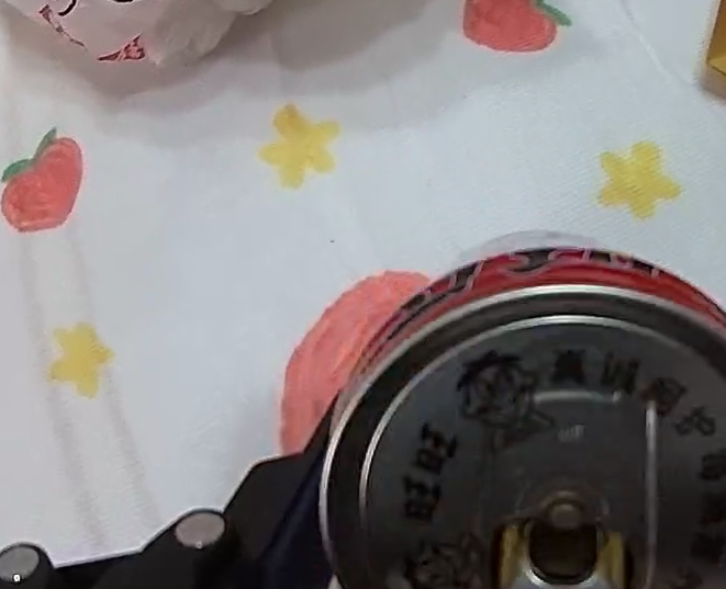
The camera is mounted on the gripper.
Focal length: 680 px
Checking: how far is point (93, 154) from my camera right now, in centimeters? 21.4
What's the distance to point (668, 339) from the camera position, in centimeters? 7.5
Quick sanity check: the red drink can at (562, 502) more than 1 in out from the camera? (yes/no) yes
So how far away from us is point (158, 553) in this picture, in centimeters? 8.5
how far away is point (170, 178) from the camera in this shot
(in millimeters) 208
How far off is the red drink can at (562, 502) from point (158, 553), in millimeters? 54
